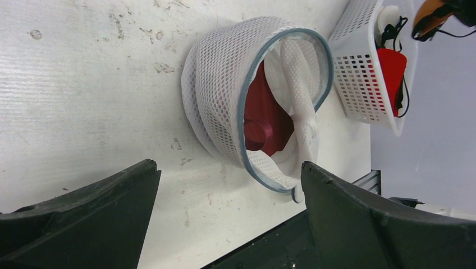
Laying a cloth over one half of the frame, right or left, which half leaves the part of the white basket near 359,81 covered?
A) left
B) right
Answer: B
After the wrist spins the camera 180 degrees about its viewing axis, where does the white basket near 359,81 appear, left or right?
A) left
B) right
Answer: A
